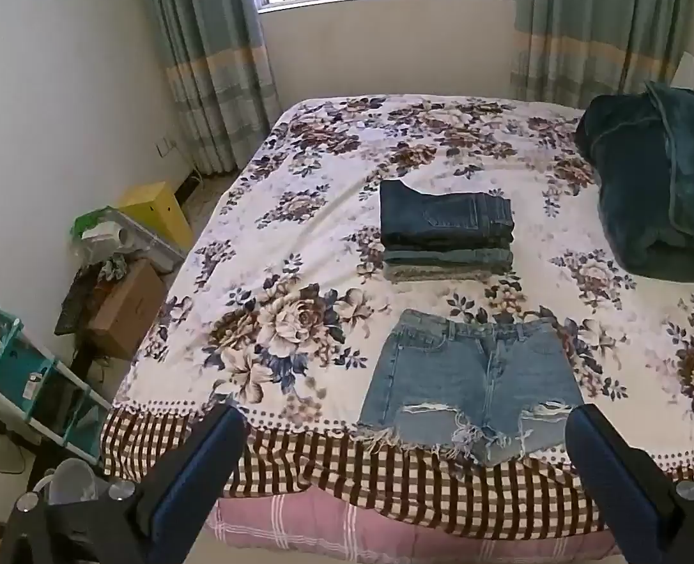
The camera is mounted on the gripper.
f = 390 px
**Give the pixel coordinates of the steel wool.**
Steel wool not found

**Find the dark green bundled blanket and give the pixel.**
(687, 190)

